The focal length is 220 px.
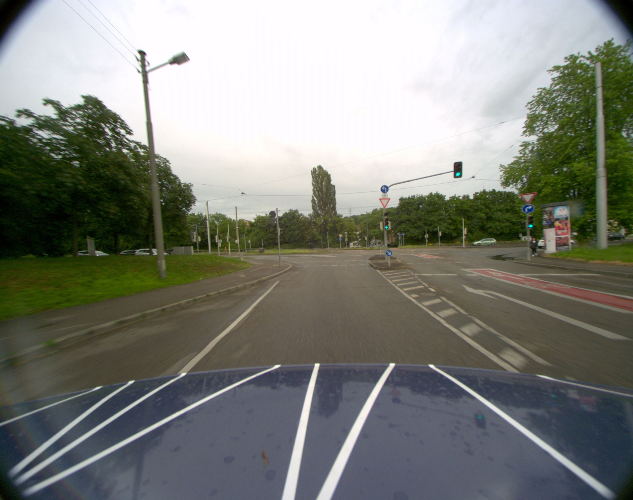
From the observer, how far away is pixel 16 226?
10.0 m

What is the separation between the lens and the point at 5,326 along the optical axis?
5.07 m

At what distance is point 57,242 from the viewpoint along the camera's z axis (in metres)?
13.4

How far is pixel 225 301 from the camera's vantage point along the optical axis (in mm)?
7326

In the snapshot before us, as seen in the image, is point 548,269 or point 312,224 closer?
point 548,269

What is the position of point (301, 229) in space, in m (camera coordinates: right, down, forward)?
(-4.22, -6.06, 58.69)

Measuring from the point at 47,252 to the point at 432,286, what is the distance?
68.0 feet

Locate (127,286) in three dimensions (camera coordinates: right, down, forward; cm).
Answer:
(-721, 130, 840)

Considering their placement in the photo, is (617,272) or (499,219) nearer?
(617,272)

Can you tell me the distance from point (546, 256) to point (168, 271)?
1019 inches

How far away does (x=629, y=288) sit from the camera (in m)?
7.30

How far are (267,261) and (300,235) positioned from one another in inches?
1451

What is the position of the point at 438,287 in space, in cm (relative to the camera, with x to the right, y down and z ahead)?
(461, 133, 850)

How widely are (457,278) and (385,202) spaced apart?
7.67m

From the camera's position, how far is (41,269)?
800 cm

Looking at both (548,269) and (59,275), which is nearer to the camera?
(59,275)

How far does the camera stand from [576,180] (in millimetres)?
20884

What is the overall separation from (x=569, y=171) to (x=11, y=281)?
34.1 m

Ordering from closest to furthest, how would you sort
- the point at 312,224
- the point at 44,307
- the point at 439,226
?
the point at 44,307 < the point at 439,226 < the point at 312,224

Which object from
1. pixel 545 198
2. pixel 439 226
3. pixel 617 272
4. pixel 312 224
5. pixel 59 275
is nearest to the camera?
pixel 59 275

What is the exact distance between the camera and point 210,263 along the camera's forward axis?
1497 cm

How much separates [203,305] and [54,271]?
20.6ft

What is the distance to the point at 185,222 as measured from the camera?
18.8 metres
